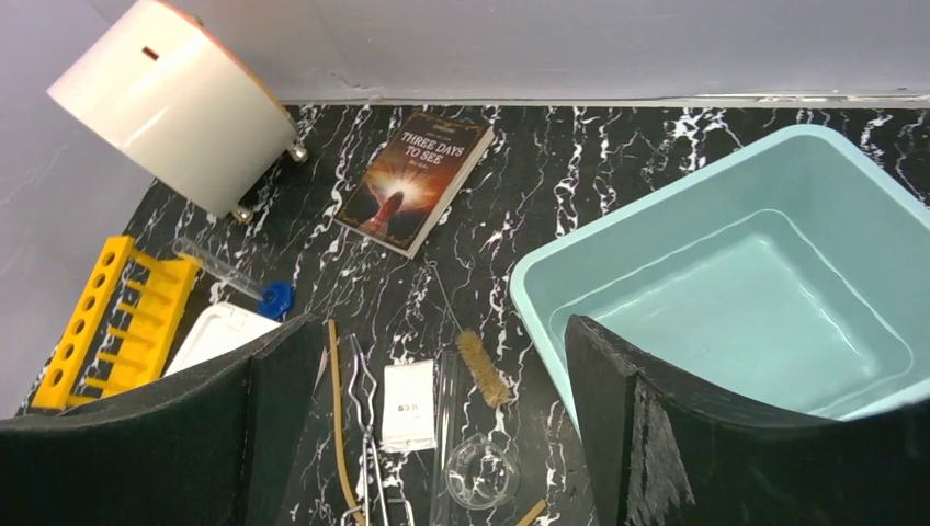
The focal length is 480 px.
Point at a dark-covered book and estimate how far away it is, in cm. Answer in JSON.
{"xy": [418, 172], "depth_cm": 65.4}
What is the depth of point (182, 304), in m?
0.683
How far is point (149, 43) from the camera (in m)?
0.538
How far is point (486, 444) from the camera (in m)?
0.487
